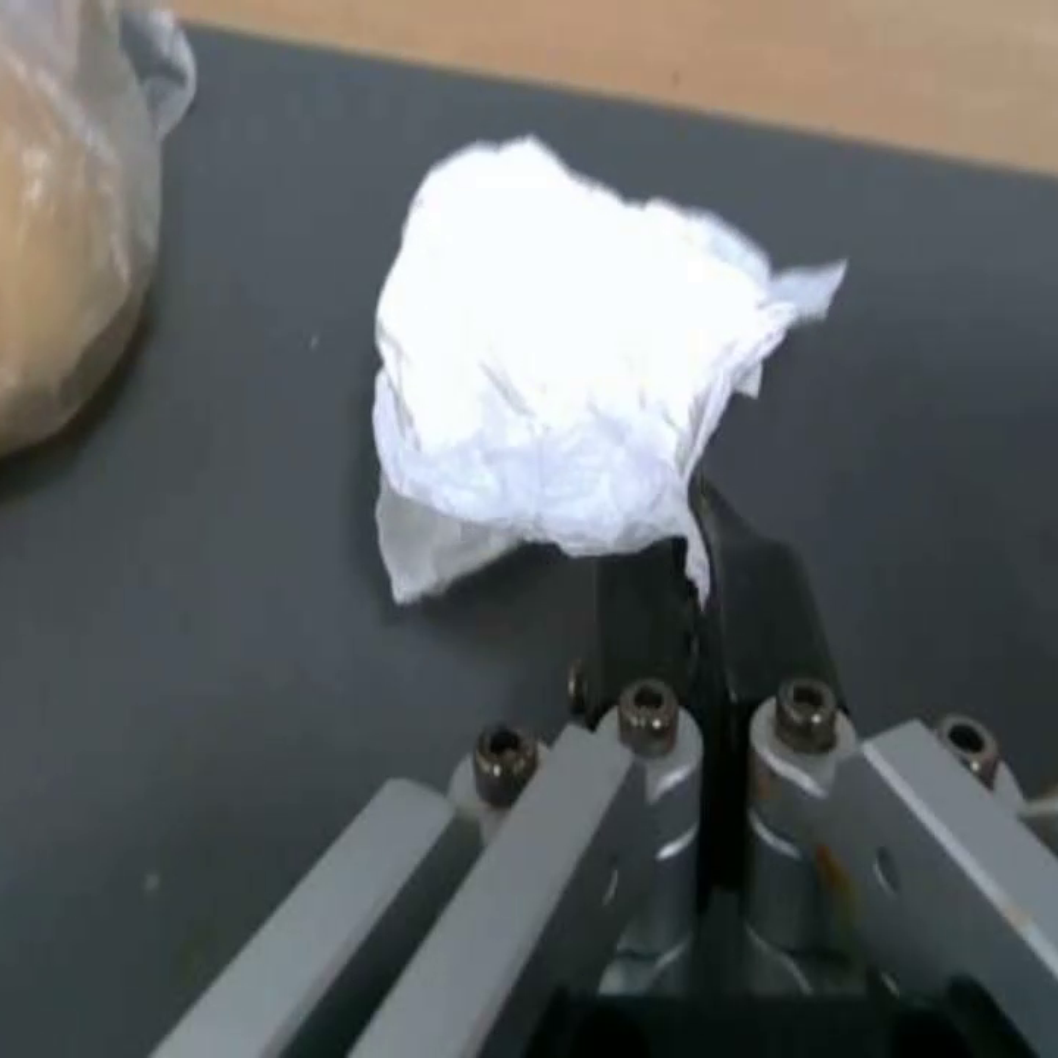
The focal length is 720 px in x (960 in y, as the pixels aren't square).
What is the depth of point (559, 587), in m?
0.125
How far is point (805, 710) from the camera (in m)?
0.090
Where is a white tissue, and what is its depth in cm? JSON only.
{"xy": [570, 332], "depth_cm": 13.8}
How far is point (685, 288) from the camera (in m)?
0.144
